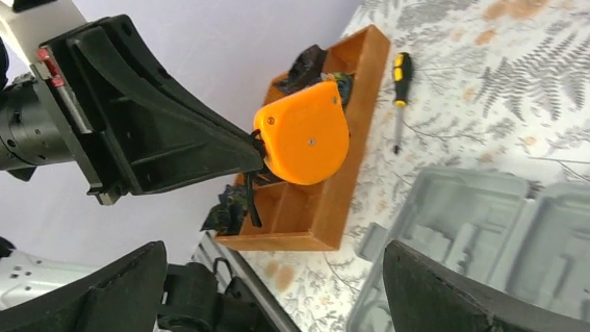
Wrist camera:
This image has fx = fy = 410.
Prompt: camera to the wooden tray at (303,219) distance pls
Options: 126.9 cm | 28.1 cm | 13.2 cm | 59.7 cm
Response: 59.7 cm

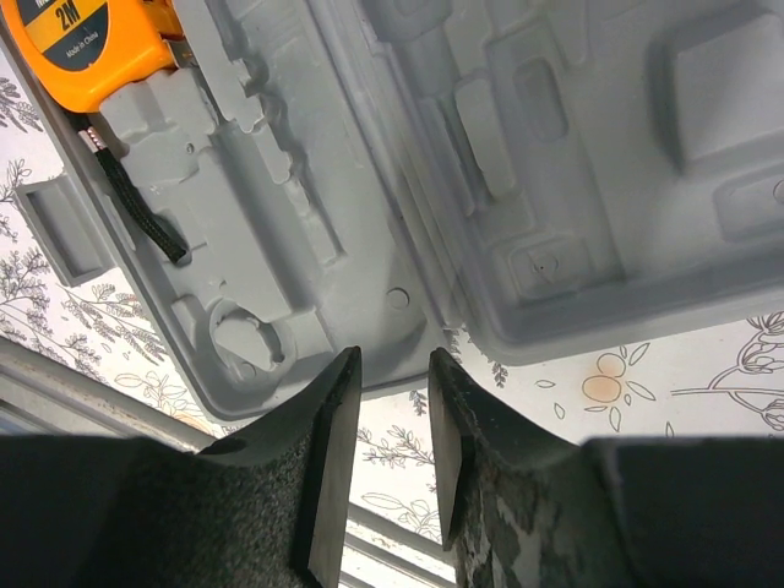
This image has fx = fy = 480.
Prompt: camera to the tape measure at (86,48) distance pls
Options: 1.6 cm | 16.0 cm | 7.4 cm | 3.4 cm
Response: 16.0 cm

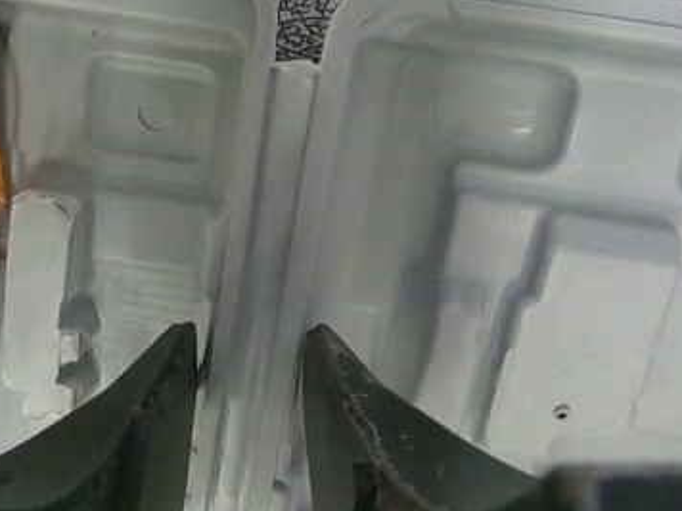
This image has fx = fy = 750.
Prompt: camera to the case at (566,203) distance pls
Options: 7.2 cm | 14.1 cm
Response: 14.1 cm

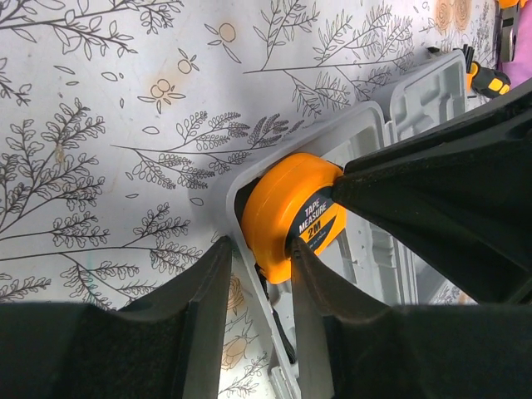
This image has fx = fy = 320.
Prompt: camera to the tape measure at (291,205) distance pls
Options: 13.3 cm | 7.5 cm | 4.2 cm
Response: 13.3 cm

